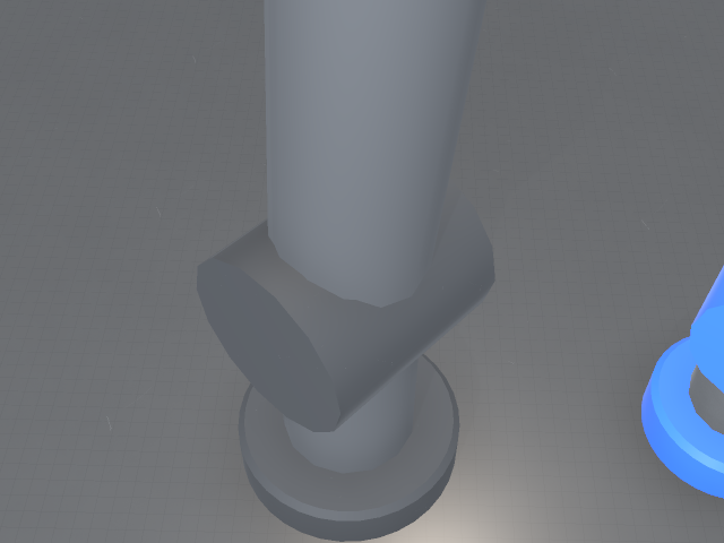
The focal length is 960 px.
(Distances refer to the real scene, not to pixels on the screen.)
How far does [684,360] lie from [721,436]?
56 millimetres

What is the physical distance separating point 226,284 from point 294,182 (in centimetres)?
8.7

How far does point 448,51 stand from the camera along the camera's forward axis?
0.325 meters

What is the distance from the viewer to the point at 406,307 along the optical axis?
0.446 m

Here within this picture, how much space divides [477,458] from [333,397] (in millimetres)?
198

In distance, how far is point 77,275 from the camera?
2.290 feet

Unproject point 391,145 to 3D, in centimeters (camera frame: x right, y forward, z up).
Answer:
(1.1, 35.1, 4.6)

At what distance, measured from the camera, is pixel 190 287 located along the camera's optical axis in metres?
0.691

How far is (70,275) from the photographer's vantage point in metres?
0.698

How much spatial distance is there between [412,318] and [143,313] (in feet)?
0.940

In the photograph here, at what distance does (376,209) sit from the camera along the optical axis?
38.0cm

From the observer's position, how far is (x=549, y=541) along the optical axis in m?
0.567

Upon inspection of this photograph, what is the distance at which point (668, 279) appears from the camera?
0.696m

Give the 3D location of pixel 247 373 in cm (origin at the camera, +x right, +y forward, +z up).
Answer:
(-5.9, 50.2, -5.3)

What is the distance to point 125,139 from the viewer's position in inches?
31.11

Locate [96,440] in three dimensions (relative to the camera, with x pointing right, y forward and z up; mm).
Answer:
(-167, 611, -106)

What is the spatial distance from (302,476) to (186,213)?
26.3 cm
